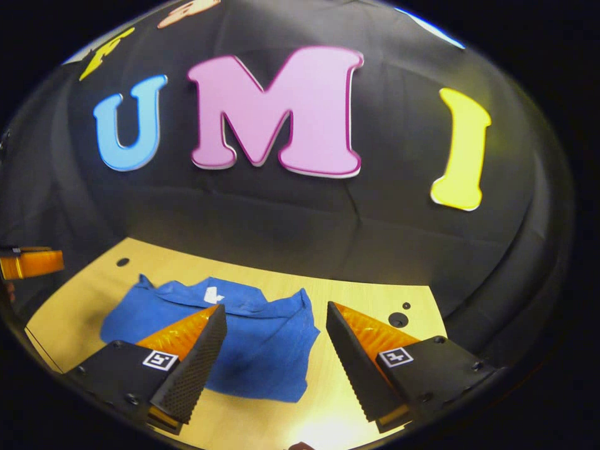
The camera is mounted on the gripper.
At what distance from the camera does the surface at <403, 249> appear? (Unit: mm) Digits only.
471
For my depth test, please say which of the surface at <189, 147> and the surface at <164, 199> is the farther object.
surface at <164, 199>
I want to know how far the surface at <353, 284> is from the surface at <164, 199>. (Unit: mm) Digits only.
616
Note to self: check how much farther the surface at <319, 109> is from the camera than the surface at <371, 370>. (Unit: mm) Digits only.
258
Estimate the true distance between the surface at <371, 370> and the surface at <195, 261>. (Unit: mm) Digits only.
645
